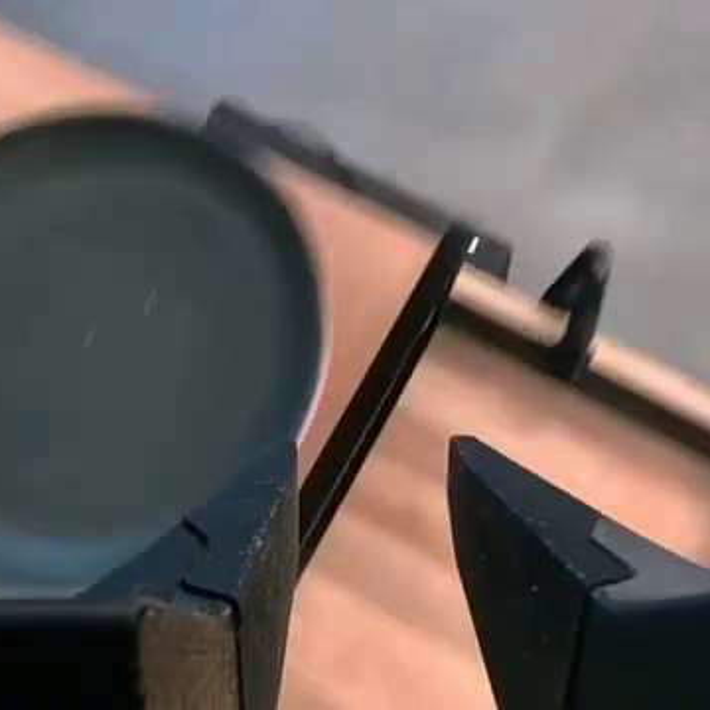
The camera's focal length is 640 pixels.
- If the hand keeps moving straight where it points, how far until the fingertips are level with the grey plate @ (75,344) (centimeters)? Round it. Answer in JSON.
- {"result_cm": 15}
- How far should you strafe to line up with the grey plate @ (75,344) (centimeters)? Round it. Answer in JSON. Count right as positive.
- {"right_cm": -11}
